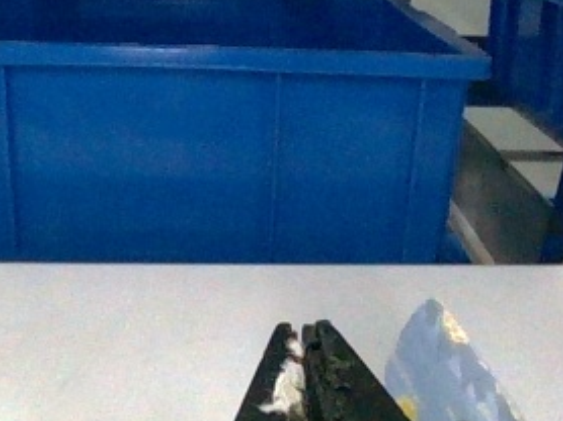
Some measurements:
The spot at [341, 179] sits 575 mm from the camera.
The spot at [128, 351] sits 464 mm from the camera.
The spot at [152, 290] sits 511 mm from the camera.
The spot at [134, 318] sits 488 mm from the camera.
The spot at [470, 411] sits 244 mm from the camera.
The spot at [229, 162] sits 565 mm from the camera.
